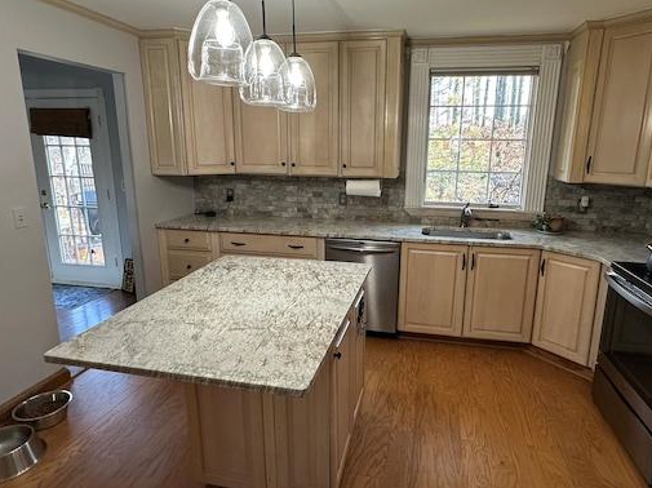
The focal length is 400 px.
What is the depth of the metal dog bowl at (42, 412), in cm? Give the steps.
Endpoints: (11, 417), (72, 399)
Actual size: about 35.8 cm
Size in pixels = sqrt((72 - 11)^2 + (417 - 399)^2) = 64 px
Depth = focal length * actual size / size in pixels = 400 * 35.8 / 64 = 223.7 cm
